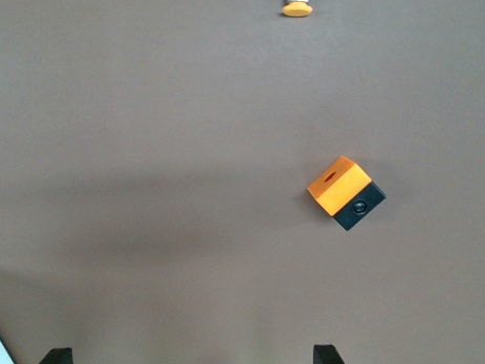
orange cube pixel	[345, 192]
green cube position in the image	no green cube visible
